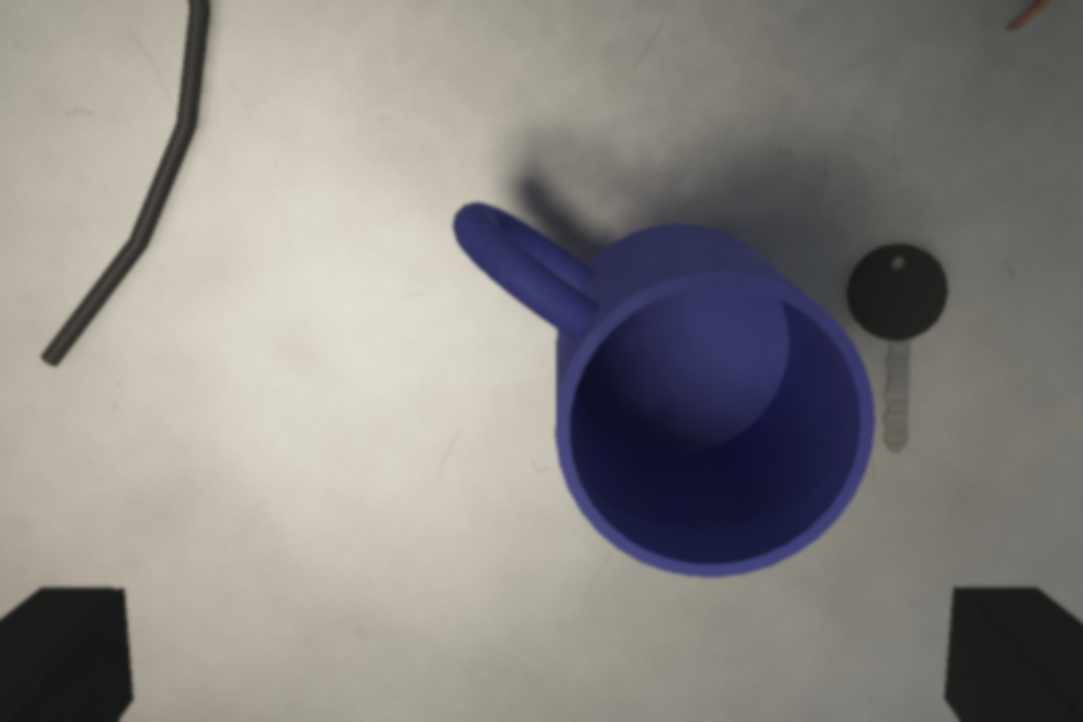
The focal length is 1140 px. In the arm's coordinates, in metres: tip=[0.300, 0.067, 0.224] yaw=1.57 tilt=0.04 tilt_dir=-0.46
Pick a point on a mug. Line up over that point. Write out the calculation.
Mug: at (688, 392)
Spot straight below the gripper: (550, 319)
Error right in the picture ≈ 0.039 m
Error up in the picture ≈ -0.020 m
Picture right, in the arm's axes = (cos(yaw), sin(yaw)) = (cos(1.57), sin(1.57)) = (0.001, 1.000)
Picture up, in the arm's axes = (-sin(yaw), cos(yaw)) = (-1.000, 0.001)
Move = error right × picture right + error up × picture up = 0.039 × (0.001, 1.000) + (-0.020) × (-1.000, 0.001) = (0.020, 0.039) m
Target = tip + move = (0.300, 0.067) + (0.020, 0.039) = (0.320, 0.106) m
Length of the move = √(0.020² + 0.039²) = 0.044 m
Already lined up (within 0.02 m)? 0.044 ≥ 0.02, so no
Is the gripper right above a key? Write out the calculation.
Key: at (897, 317)
Spot straight below the gripper: (550, 319)
Error right in the picture ≈ 0.095 m
Error up in the picture ≈ 0.001 m
Picture right, in the arm's axes = (cos(yaw), sin(yaw)) = (cos(1.57), sin(1.57)) = (0.001, 1.000)
Picture up, in the arm's axes = (-sin(yaw), cos(yaw)) = (-1.000, 0.001)
Move = error right × picture right + error up × picture up = 0.095 × (0.001, 1.000) + 0.001 × (-1.000, 0.001) = (-0.001, 0.095) m
Target = tip + move = (0.300, 0.067) + (-0.001, 0.095) = (0.299, 0.162) m
Length of the move = √((-0.001)² + 0.095²) = 0.095 m
Lined up (within 0.02 m)? 0.095 ≥ 0.02, so no
